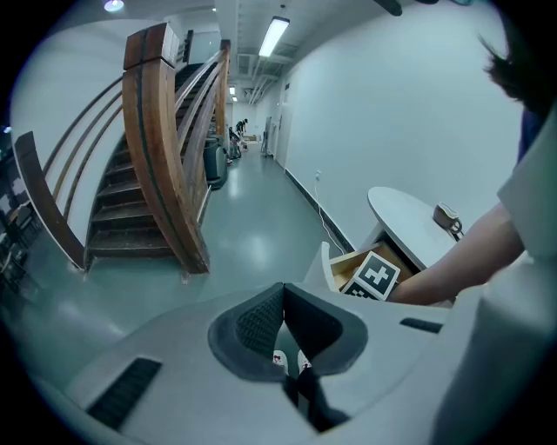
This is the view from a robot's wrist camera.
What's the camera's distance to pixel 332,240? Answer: 4.2ft
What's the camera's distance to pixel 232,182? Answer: 6.6ft
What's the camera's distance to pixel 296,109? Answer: 6.0ft
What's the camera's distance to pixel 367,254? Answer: 1.2ft
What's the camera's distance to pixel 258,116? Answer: 12.7ft
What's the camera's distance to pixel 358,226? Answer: 3.3ft
